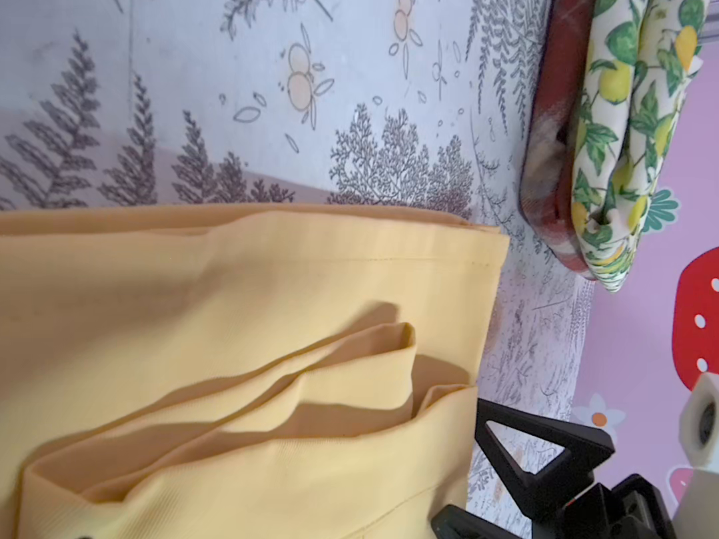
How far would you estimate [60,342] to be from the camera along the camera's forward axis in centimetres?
7.8

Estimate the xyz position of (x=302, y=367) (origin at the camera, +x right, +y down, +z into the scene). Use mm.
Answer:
(-19, 29, 138)

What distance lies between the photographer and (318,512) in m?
0.137

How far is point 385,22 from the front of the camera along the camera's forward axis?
167mm

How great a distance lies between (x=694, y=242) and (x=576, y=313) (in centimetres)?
20.9

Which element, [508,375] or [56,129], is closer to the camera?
[56,129]

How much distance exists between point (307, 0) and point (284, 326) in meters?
0.088

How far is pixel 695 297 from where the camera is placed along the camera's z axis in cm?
61.1

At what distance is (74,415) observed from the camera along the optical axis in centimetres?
8.2

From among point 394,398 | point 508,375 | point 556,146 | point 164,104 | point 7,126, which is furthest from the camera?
point 508,375

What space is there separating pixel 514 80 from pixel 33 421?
0.280 metres

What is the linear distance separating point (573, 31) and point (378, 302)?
225 mm

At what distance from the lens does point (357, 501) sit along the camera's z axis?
152 mm

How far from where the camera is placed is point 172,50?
0.330 ft

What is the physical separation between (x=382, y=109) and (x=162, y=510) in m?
0.141

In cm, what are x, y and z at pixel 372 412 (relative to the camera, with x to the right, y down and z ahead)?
(0.4, 5.0, 16.3)

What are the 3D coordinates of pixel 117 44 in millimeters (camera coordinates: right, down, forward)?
(-50, -43, 91)

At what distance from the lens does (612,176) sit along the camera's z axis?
28.2 centimetres

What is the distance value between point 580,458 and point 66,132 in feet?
0.933

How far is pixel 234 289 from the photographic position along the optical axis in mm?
112

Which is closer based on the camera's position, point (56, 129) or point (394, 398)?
point (56, 129)

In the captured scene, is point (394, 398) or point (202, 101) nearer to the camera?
point (202, 101)

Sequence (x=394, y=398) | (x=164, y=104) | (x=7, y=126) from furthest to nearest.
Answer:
1. (x=394, y=398)
2. (x=164, y=104)
3. (x=7, y=126)
